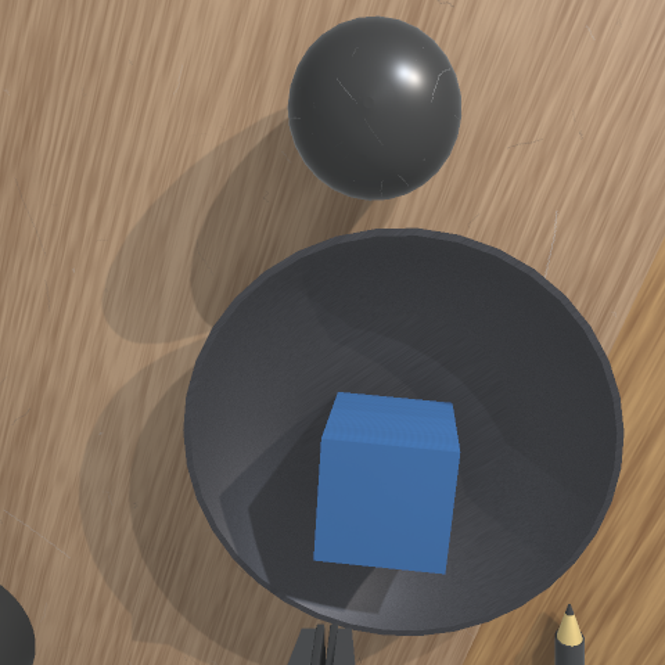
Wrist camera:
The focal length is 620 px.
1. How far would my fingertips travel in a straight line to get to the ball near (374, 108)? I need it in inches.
roughly 6.5 in
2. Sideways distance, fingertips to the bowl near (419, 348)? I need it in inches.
0.9 in to the right
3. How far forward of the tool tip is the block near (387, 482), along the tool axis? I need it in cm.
roughly 13.9 cm
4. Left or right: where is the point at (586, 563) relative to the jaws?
right
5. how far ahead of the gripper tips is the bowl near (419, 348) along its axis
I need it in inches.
roughly 7.7 in
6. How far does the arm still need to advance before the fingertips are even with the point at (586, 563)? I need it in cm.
roughly 19.5 cm
